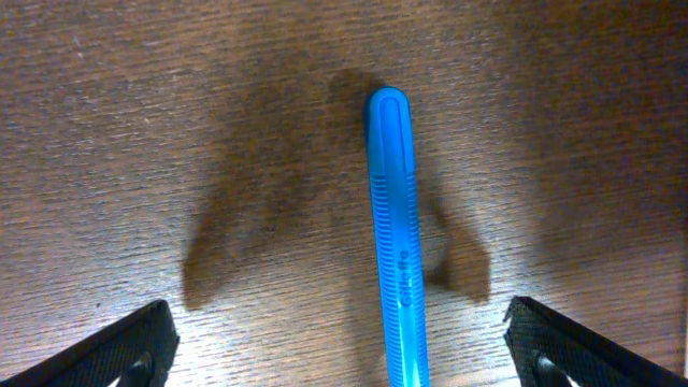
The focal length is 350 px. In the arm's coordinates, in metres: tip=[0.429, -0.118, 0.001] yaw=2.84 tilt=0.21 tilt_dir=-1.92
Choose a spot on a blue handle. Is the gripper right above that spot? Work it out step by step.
Blue handle: at (393, 237)
Where the gripper would land: (341, 298)
Offset right in the picture ≈ 0.012 m
Offset up in the picture ≈ 0.026 m
Picture right, in the arm's axes = (cos(yaw), sin(yaw)) = (cos(2.84), sin(2.84)) = (-0.955, 0.297)
Picture up, in the arm's axes = (-sin(yaw), cos(yaw)) = (-0.297, -0.955)
Move = offset right · picture right + offset up · picture up = 0.012 · (-0.955, 0.297) + 0.026 · (-0.297, -0.955) = (-0.019, -0.021) m
New position = tip + move = (0.429, -0.118) + (-0.019, -0.021) = (0.410, -0.139) m
Distance to move = √((-0.019)² + (-0.021)²) = 0.028 m
Lined up (within 0.02 m)? 0.028 ≥ 0.02, so no
